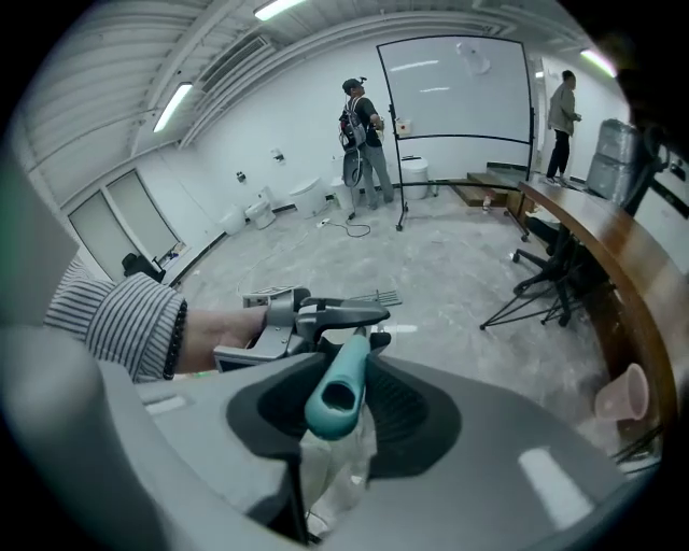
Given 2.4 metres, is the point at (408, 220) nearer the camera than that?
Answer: yep
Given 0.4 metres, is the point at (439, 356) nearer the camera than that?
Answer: nope
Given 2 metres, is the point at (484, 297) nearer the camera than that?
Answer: yep
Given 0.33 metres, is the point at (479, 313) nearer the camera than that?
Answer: nope
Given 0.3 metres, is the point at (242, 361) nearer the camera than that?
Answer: yep
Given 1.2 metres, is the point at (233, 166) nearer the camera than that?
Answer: nope
